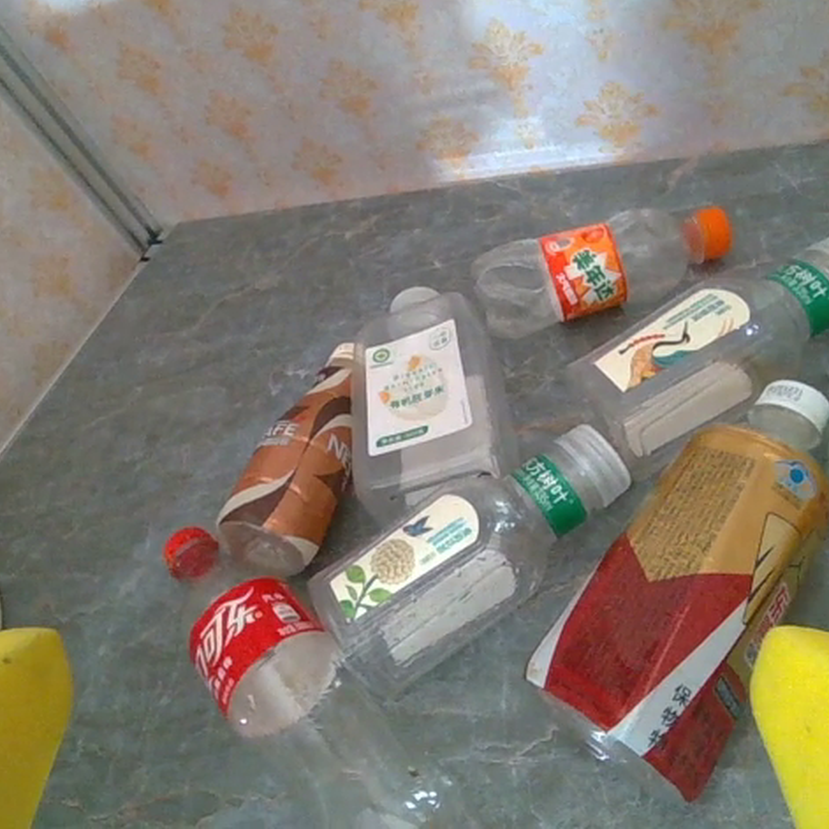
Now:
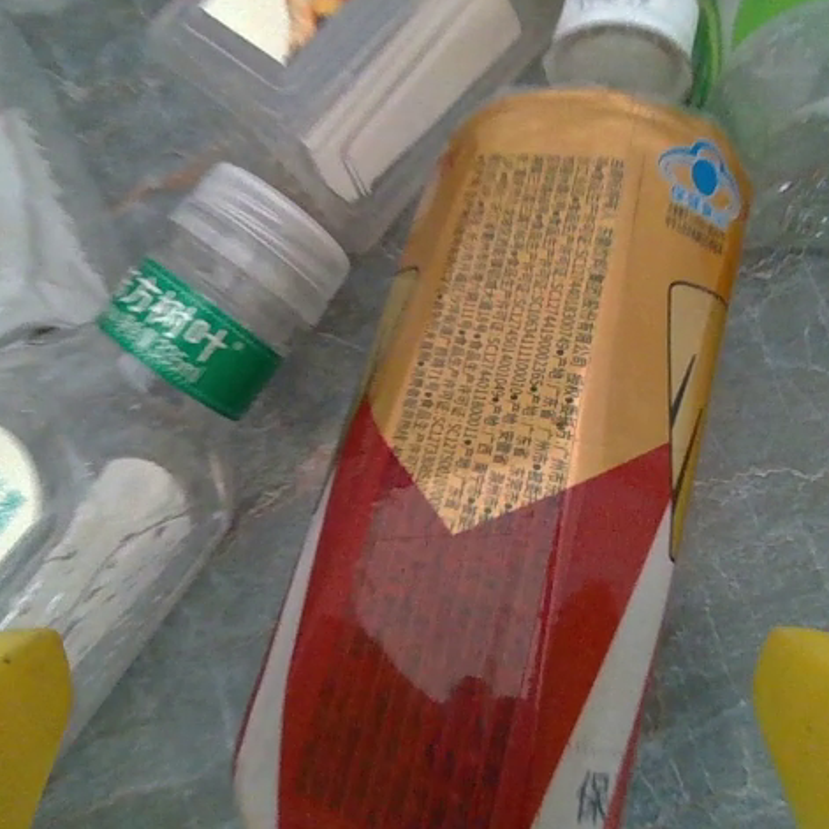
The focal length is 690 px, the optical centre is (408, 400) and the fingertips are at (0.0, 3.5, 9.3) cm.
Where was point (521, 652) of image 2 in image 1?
[665, 627]
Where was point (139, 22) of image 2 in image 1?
[551, 350]
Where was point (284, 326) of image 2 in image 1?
[593, 502]
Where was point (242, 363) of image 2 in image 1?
[570, 509]
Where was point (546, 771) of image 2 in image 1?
[663, 674]
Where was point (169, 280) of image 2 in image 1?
[550, 465]
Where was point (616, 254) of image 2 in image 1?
[744, 494]
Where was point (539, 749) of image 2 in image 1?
[662, 665]
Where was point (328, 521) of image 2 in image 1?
[598, 569]
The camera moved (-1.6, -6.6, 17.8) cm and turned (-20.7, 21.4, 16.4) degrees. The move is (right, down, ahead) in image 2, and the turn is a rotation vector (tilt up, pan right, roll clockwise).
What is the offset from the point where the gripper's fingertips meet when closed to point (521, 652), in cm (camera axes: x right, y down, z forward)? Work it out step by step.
In image 1: (665, 627)
Lens distortion: small
With the camera's turn undone = (665, 627) rotated by (20.7, -21.4, -16.4) degrees = (406, 326)
Disparity in y = 326 - 652 = -326 px
Pixels from centre = 326 - 400 = -74 px
Depth = (focal length * move down - pixels from centre * move ahead) / disparity = (690 * (-6.6) - (-74) * 17.8) / (-326) = (-4554 - (-1317.2)) / (-326) = -3236.8 / (-326) = 9.9 cm
Right of the camera = (x - centre x) * depth / focal length = (521 - 408) * 9.9 / 690 = 1.6 cm
Down from the camera = (y - centre y) * depth / focal length = (652 - 400) * 9.9 / 690 = 3.6 cm
Offset = (right, down, depth) - fingertips = (1.6, 3.6, 9.9) - (0.0, 3.5, 9.3) = (1.6, 0.1, 0.6) cm
Between the fingers? yes
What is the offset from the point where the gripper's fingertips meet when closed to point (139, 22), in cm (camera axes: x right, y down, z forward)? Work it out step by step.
In image 1: (551, 350)
Lens distortion: small
With the camera's turn undone = (551, 350) rotated by (20.7, -21.4, -16.4) degrees = (231, 77)
Disparity in x = 231 - 139 = 92 px
Pixels from centre = 231 - 408 = -177 px
Depth = (focal length * move right - pixels from centre * move ahead) / disparity = (690 * (-1.6) - (-177) * 17.8) / 92 = (-1104 - (-3150.6)) / 92 = 2046.6 / 92 = 22.2 cm
Right of the camera ~ -8.8 cm
Down from the camera ~ -12.3 cm
Offset = (right, down, depth) - fingertips = (-8.8, -12.3, 22.2) - (0.0, 3.5, 9.3) = (-8.8, -15.8, 12.9) cm
Between the fingers? no
